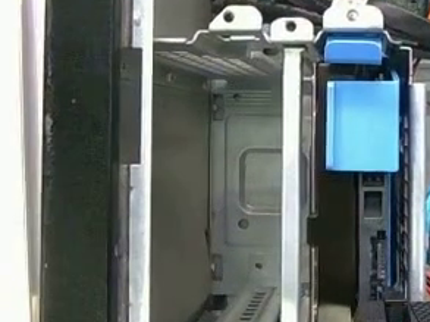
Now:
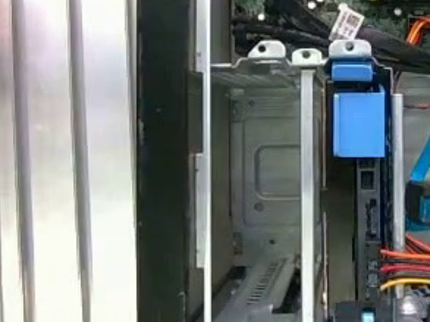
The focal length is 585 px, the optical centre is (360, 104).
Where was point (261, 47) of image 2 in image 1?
[228, 15]
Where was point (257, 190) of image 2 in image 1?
[242, 203]
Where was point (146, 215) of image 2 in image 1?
[53, 252]
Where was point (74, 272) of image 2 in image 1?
[21, 298]
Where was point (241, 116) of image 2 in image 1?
[223, 113]
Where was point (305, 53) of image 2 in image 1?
[290, 24]
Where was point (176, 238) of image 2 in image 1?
[97, 287]
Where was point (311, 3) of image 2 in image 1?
out of view
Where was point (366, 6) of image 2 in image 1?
out of view
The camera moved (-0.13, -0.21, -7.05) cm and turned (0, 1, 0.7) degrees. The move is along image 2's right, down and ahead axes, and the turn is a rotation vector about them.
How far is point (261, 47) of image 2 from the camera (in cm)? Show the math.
In image 1: (228, 15)
Lens distortion: small
Without the rotation = (228, 15) rotated by (0, -1, -0.7) degrees = (216, 16)
Shift in x = 216 - 261 = -45 px
Pixels from centre = 216 - 360 = -144 px
Depth = (focal length × move right - pixels from centre × move ahead) / shift = (585 × (-0.13) - (-144) × (-7.05)) / (-45) = (-76.05 - 1015.2) / (-45) = -1091.25 / (-45) = 24.2 cm
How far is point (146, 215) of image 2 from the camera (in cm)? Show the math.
In image 1: (53, 252)
Lens distortion: small
Without the rotation = (53, 252) rotated by (0, -1, -0.7) degrees = (42, 257)
Shift in x = 42 - 146 = -104 px
Pixels from centre = 42 - 360 = -318 px
Depth = (focal length × move right - pixels from centre × move ahead) / shift = (585 × (-0.13) - (-318) × (-7.05)) / (-104) = (-76.05 - 2241.9) / (-104) = -2317.95 / (-104) = 22.3 cm
